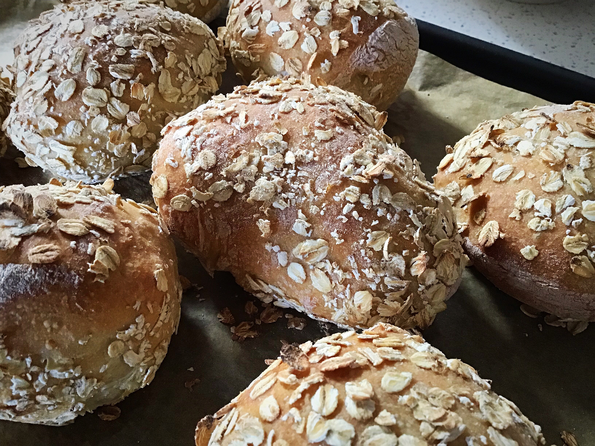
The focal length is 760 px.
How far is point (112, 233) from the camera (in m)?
0.232
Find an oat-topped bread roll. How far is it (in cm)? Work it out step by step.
Position in the image: (308, 205)
Edge pixels: (165, 129), (456, 286)
Size in pixels = √((456 − 165)² + (286 − 129)²) = 331 px
Real size ≈ 10.5 cm
Distance = focal length × real size / size in pixels = 760 × 10.5 / 331 = 24.1 cm
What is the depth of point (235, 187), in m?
0.241
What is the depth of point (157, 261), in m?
0.238
